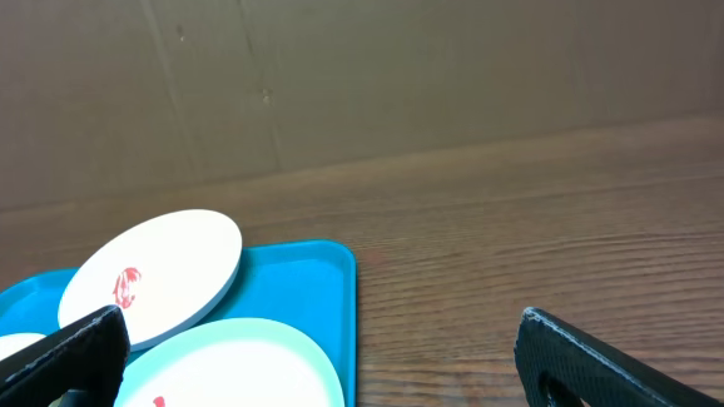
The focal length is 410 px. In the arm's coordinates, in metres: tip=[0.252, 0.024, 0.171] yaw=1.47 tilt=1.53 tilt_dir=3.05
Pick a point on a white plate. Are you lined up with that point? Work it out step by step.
White plate: pixel (160, 271)
Going straight down, the gripper lands: below the picture
Gap right in the picture ~ -0.213 m
Gap up in the picture ~ 0.280 m
Picture right, in the arm's axes = (cos(yaw), sin(yaw)) = (cos(1.47), sin(1.47)) = (0.101, 0.995)
Picture up, in the arm's axes = (-sin(yaw), cos(yaw)) = (-0.995, 0.101)
Move = gap right * picture right + gap up * picture up = -0.213 * (0.101, 0.995) + 0.280 * (-0.995, 0.101) = (-0.300, -0.184) m
New position = tip + move = (0.252, 0.024) + (-0.300, -0.184) = (-0.048, -0.160) m
Length of the move = sqrt((-0.300)**2 + (-0.184)**2) = 0.352 m
Lined up (within 0.02 m)? 0.352 >= 0.02, so no
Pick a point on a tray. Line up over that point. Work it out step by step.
Tray: pixel (293, 288)
Going straight down, the gripper lands: below the picture
Gap right in the picture ~ -0.063 m
Gap up in the picture ~ 0.230 m
Picture right, in the arm's axes = (cos(yaw), sin(yaw)) = (cos(1.47), sin(1.47)) = (0.101, 0.995)
Picture up, in the arm's axes = (-sin(yaw), cos(yaw)) = (-0.995, 0.101)
Move = gap right * picture right + gap up * picture up = -0.063 * (0.101, 0.995) + 0.230 * (-0.995, 0.101) = (-0.235, -0.039) m
New position = tip + move = (0.252, 0.024) + (-0.235, -0.039) = (0.017, -0.015) m
Length of the move = sqrt((-0.235)**2 + (-0.039)**2) = 0.238 m
Already lined up (within 0.02 m)? 0.238 >= 0.02, so no
